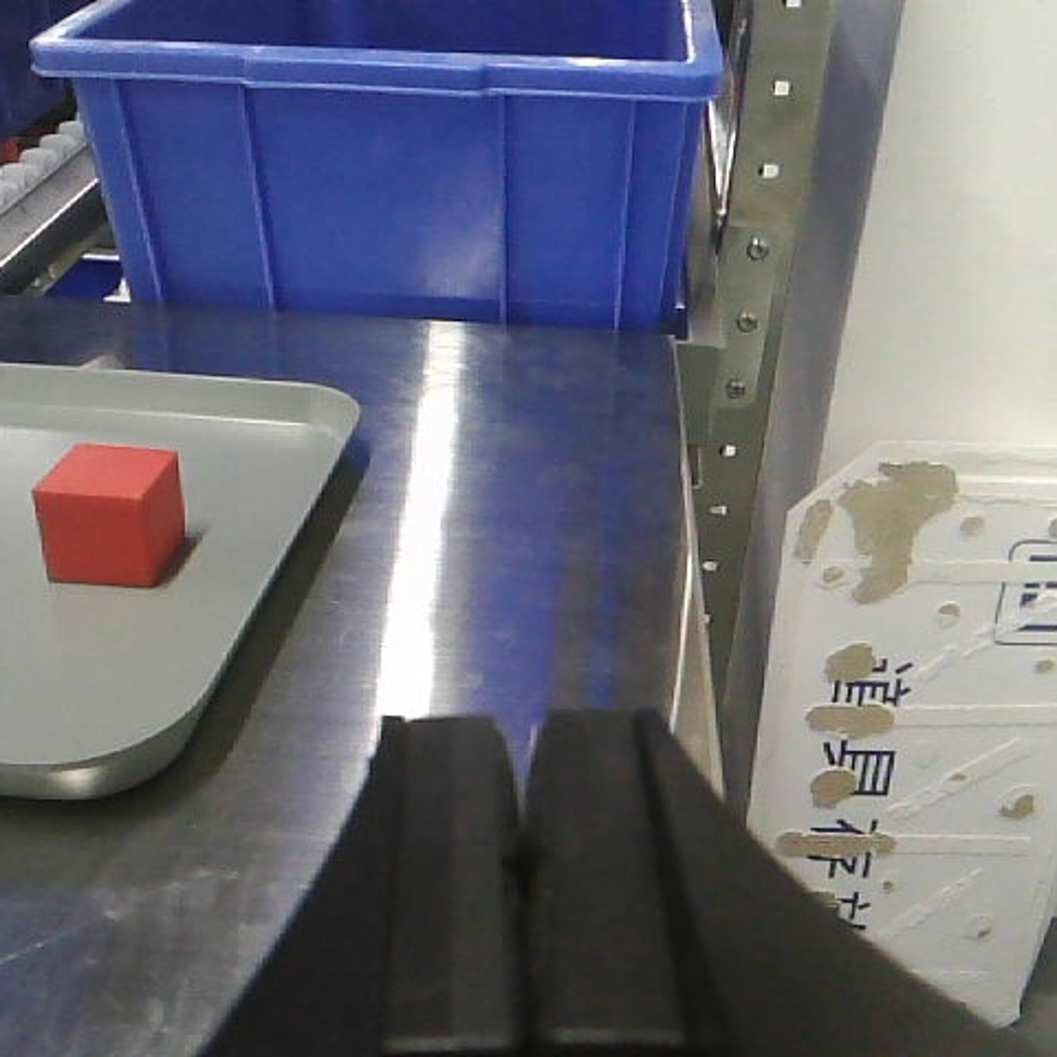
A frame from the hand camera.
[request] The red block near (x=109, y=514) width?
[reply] The red block near (x=109, y=514): about 0.047 metres.
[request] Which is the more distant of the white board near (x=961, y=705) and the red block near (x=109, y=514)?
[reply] The white board is further away.
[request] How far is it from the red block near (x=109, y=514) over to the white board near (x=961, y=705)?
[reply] My estimate is 0.830 metres.
